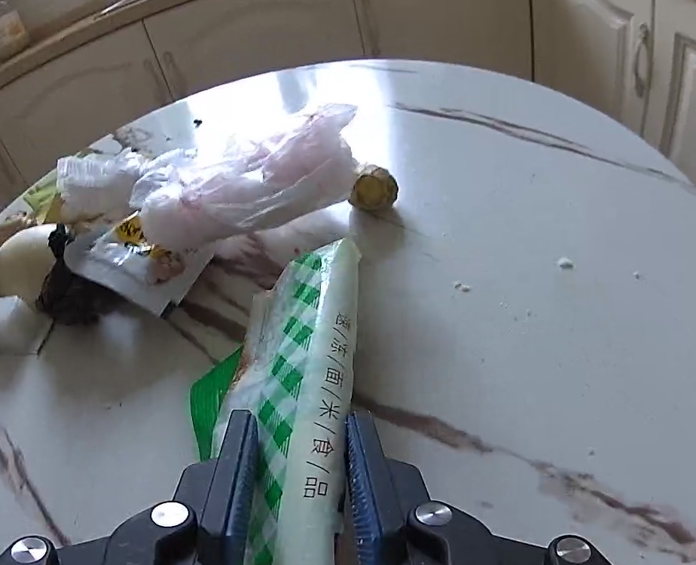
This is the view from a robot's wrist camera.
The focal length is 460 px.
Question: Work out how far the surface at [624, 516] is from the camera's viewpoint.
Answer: 112 millimetres

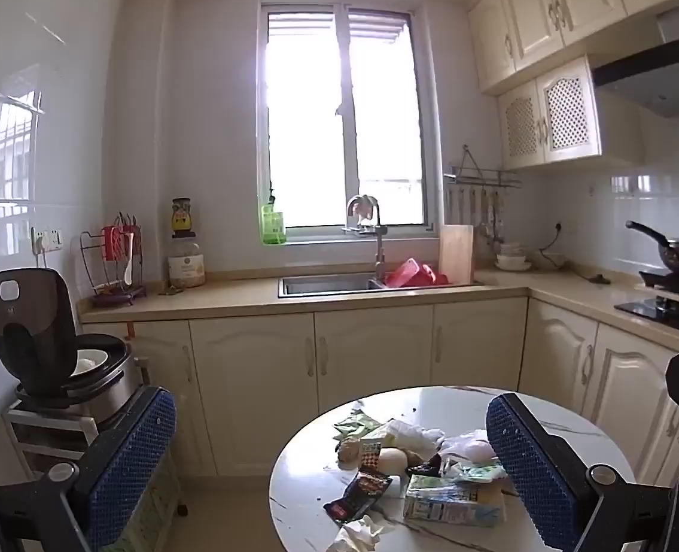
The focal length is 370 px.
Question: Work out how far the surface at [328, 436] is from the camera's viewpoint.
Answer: 577 millimetres

